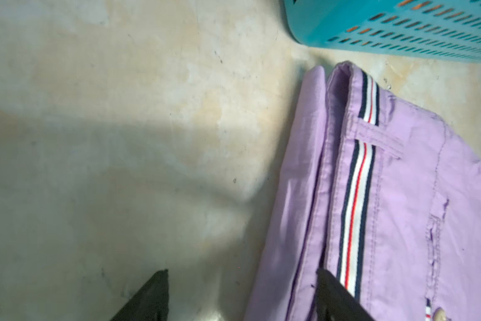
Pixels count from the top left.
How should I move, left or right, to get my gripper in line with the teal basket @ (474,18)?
right
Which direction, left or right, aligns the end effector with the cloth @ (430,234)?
right
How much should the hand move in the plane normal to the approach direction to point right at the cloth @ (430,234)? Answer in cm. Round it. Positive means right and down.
(14, 3)
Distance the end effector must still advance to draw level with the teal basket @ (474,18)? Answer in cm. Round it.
9
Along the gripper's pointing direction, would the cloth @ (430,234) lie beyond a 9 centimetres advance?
No
